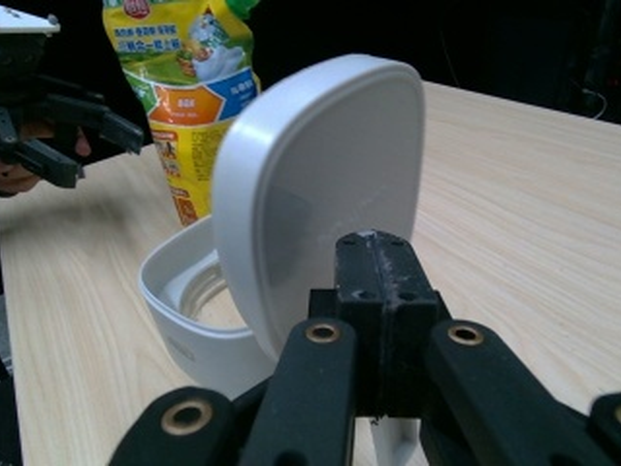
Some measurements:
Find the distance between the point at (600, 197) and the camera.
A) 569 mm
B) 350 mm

B

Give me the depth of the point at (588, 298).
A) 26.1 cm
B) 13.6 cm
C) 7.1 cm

A

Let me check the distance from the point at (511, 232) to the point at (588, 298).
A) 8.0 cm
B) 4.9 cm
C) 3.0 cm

A

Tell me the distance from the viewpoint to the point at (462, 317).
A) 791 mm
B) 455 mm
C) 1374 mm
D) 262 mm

D

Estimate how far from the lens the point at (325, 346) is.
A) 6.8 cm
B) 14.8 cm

A

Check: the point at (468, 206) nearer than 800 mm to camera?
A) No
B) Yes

B

